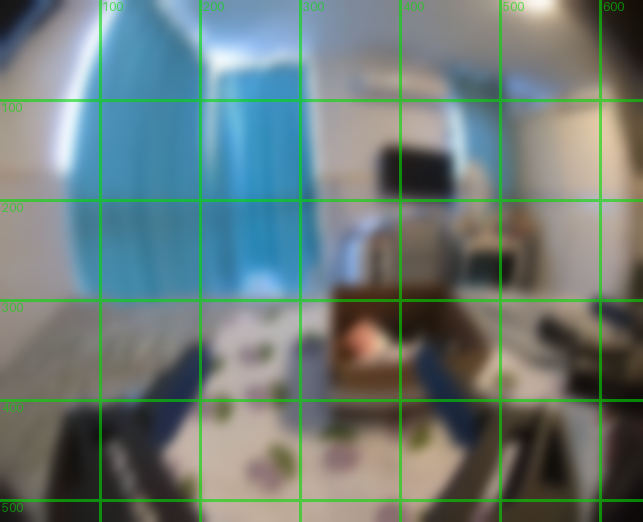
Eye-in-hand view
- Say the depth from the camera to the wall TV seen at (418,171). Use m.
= 1.90
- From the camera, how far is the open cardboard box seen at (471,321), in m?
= 0.31
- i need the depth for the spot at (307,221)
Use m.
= 2.19
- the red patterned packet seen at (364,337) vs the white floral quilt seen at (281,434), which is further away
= red patterned packet
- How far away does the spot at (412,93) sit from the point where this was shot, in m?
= 1.65
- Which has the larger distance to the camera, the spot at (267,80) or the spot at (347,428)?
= spot at (267,80)
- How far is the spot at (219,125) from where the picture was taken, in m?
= 1.86
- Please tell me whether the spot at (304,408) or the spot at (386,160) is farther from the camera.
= spot at (386,160)
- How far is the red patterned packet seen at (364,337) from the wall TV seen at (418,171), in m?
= 1.99
